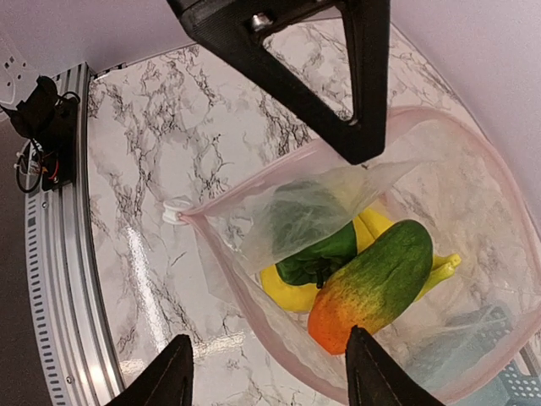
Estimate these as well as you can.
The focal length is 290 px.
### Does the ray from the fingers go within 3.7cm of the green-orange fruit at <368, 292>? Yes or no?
no

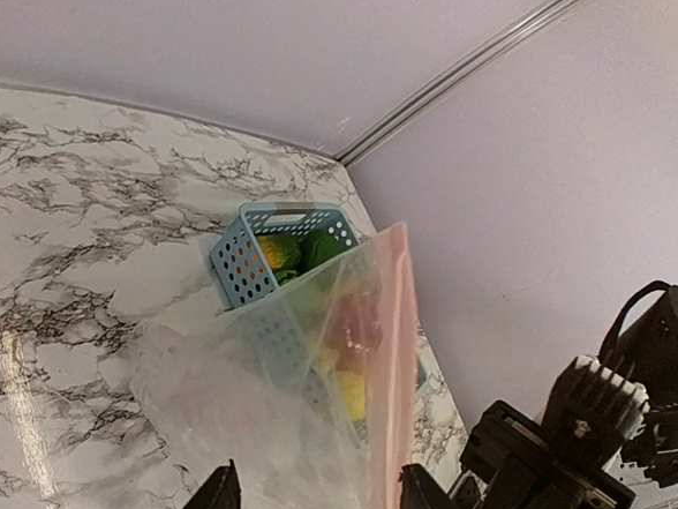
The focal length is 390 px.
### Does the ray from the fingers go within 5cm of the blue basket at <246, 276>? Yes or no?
no

